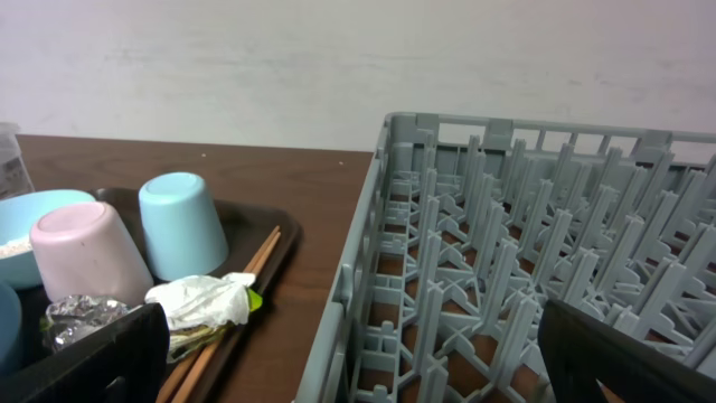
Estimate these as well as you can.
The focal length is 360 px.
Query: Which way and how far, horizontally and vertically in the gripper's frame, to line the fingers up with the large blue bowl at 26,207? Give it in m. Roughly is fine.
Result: left: 0.32, down: 0.08
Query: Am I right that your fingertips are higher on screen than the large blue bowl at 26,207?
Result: no
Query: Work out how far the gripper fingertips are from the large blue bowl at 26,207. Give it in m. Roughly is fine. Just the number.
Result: 0.41
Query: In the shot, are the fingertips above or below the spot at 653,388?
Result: above
